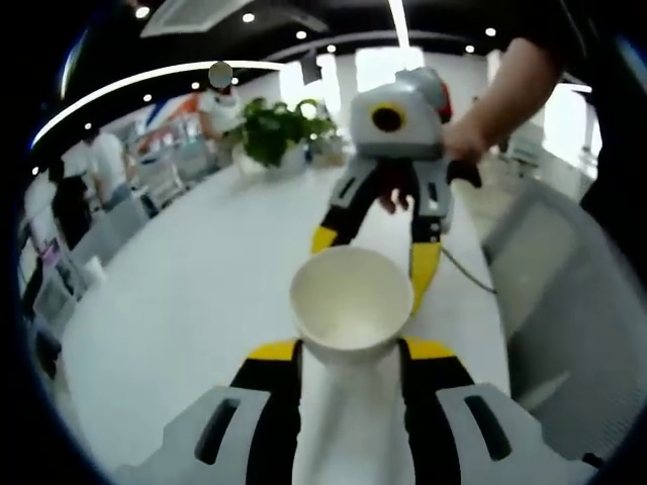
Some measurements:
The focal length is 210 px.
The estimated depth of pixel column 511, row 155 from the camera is 178.1cm.
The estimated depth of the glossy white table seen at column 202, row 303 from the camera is 29.6cm.
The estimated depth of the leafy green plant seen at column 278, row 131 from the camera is 59.7cm.
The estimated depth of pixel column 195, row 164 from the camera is 208.8cm.
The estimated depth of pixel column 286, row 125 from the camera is 60.2cm.
